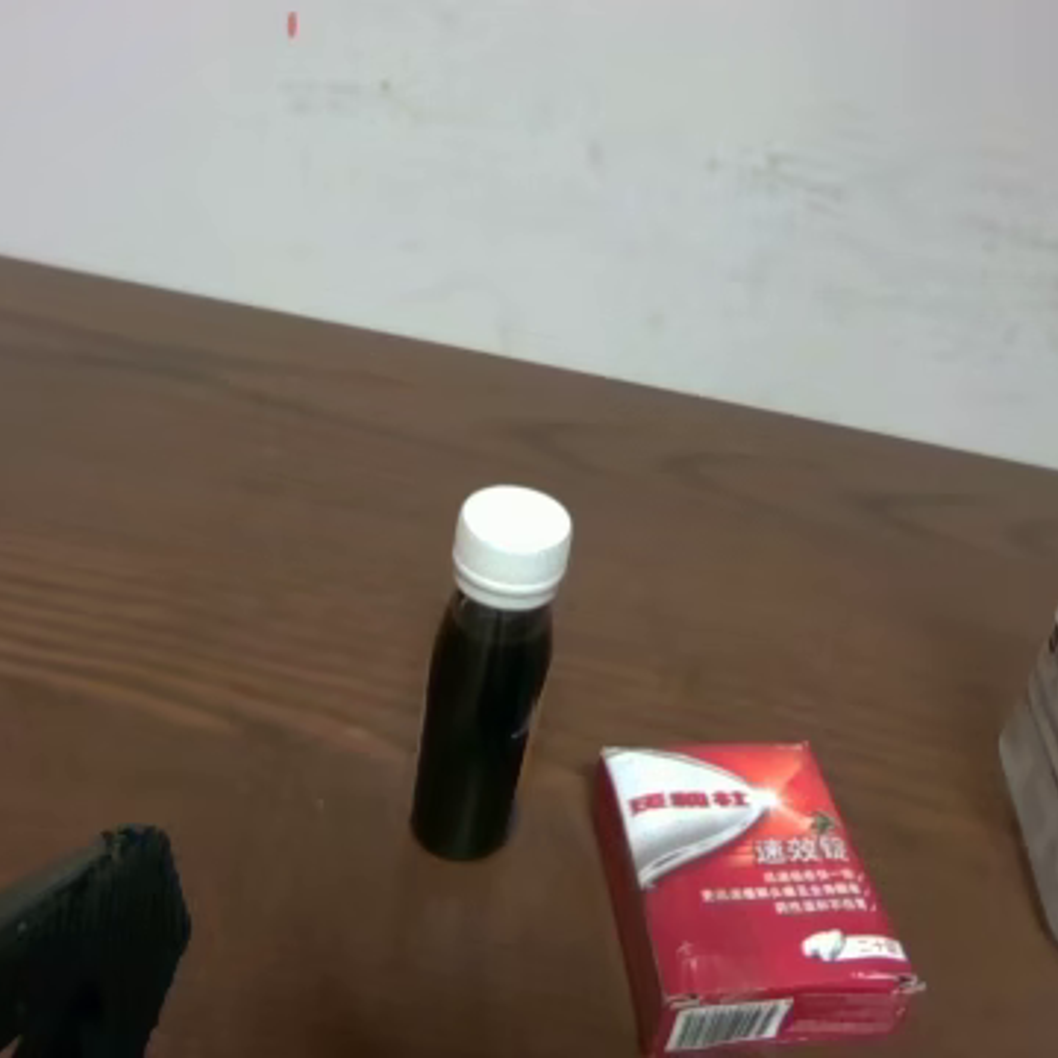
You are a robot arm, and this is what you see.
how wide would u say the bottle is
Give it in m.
0.03
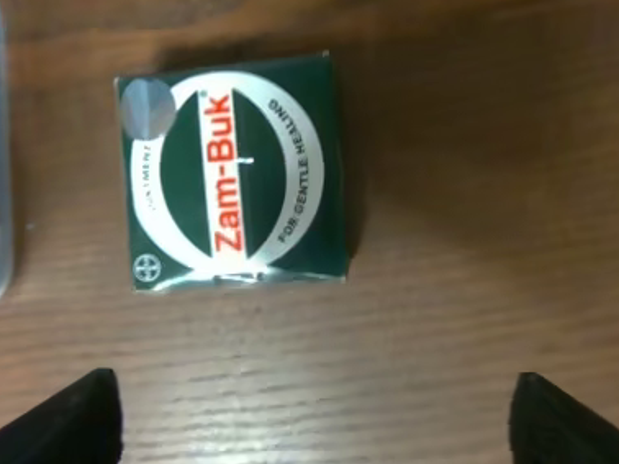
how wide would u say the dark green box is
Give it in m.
0.06
